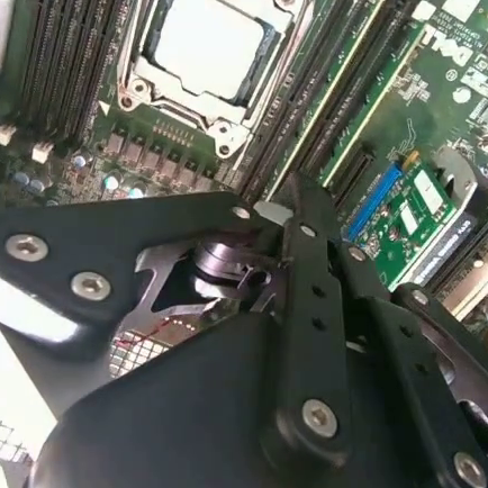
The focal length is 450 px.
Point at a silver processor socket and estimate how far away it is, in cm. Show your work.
Position in the image: (211, 42)
Edge pixels: (130, 23), (288, 65)
Size in pixels = √((288 - 130)² + (65 - 23)²) = 163 px
True size ≈ 7.8 cm
Distance from the camera = focal length × true size / size in pixels = 450 × 7.8 / 163 = 21.5 cm
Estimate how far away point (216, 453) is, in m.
0.062
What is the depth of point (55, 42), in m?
0.217
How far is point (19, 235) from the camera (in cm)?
7.7
